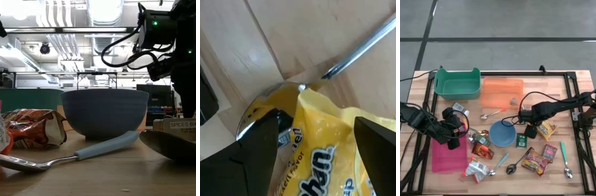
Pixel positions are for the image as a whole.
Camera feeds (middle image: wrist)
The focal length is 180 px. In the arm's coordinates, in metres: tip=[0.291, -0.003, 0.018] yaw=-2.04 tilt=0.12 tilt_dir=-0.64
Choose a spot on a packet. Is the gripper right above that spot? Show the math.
Packet: at (348, 158)
Where the gripper would land: (320, 126)
Offset right in the picture ≈ 0.017 m
Offset up in the picture ≈ -0.017 m
Picture right, in the arm's axes = (cos(yaw), sin(yaw)) = (cos(-2.04), sin(-2.04)) = (-0.452, -0.892)
Picture up, in the arm's axes = (-sin(yaw), cos(yaw)) = (0.892, -0.452)
Move = offset right · picture right + offset up · picture up = 0.017 · (-0.452, -0.892) + (-0.017) · (0.892, -0.452) = (-0.023, -0.007) m
New position = tip + move = (0.291, -0.003) + (-0.023, -0.007) = (0.268, -0.010) m
Distance to move = √((-0.023)² + (-0.007)²) = 0.024 m
Lined up (within 0.02 m)? 0.024 ≥ 0.02, so no
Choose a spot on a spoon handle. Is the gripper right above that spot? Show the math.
Spoon handle: at (376, 37)
Where the gripper would land: (320, 126)
Offset right in the picture ≈ 0.042 m
Offset up in the picture ≈ 0.055 m
Picture right, in the arm's axes = (cos(yaw), sin(yaw)) = (cos(-2.04), sin(-2.04)) = (-0.452, -0.892)
Picture up, in the arm's axes = (-sin(yaw), cos(yaw)) = (0.892, -0.452)
Move = offset right · picture right + offset up · picture up = 0.042 · (-0.452, -0.892) + 0.055 · (0.892, -0.452) = (0.030, -0.062) m
New position = tip + move = (0.291, -0.003) + (0.030, -0.062) = (0.321, -0.065) m
Distance to move = √(0.030² + (-0.062)²) = 0.069 m
Lined up (within 0.02 m)? 0.069 ≥ 0.02, so no
